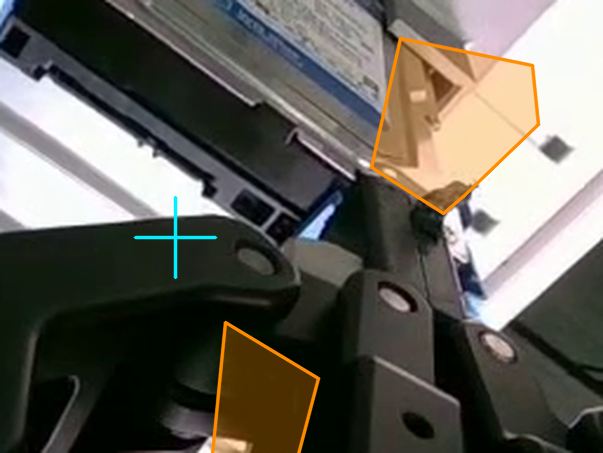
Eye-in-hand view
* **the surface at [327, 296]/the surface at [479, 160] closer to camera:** the surface at [327, 296]
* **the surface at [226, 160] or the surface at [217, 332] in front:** the surface at [217, 332]
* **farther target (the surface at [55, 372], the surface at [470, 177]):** the surface at [470, 177]
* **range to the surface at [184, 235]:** 11 cm
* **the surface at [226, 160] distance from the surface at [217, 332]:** 8 cm
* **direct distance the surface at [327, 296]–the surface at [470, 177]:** 24 cm
